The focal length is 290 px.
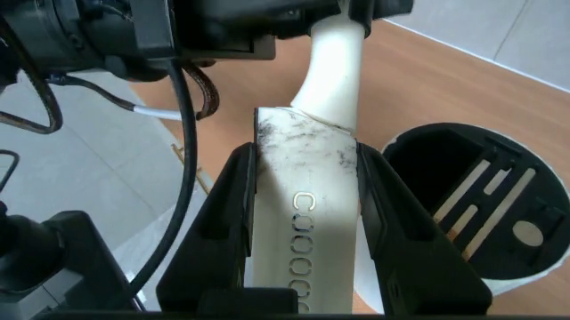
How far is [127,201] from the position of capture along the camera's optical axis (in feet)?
3.801

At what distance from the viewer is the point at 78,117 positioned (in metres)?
0.873

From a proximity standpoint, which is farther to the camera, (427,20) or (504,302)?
(427,20)

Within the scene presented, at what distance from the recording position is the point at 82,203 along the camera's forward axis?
1.031 m

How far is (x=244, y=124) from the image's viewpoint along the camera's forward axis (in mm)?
548

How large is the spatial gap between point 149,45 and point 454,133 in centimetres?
24.7

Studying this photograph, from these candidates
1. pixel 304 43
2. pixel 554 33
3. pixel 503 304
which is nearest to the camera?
pixel 503 304

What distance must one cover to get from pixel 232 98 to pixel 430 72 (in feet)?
1.308

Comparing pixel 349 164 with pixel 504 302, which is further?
pixel 504 302

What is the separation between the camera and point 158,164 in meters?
1.161

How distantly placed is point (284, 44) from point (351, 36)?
552 mm

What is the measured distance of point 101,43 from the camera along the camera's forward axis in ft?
0.620

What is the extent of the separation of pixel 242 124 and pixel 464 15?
48.6 cm

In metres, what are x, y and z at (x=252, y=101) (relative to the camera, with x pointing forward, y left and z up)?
(0.581, 0.058, 0.111)

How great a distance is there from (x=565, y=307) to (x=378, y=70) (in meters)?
0.456

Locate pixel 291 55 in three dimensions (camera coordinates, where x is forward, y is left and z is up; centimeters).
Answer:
(65.9, -2.3, 23.1)

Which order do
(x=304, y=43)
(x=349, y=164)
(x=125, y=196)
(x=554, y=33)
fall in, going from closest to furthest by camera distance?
(x=349, y=164), (x=554, y=33), (x=304, y=43), (x=125, y=196)

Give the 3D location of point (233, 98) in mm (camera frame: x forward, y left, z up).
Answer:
(595, 97, 121)

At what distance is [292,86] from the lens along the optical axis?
1.942 ft

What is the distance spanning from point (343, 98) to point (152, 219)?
52.11 inches

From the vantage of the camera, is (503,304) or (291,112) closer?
(291,112)

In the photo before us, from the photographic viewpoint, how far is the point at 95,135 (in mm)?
935

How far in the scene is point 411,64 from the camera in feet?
1.953
